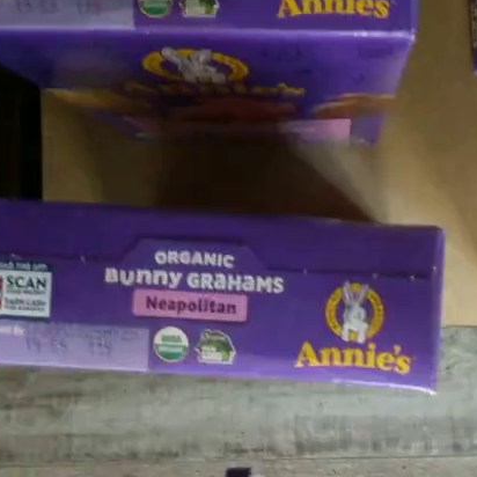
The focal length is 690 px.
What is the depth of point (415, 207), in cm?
39.2
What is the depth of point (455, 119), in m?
0.393
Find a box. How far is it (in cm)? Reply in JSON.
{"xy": [64, 285], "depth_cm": 19.3}
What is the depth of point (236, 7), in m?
0.198
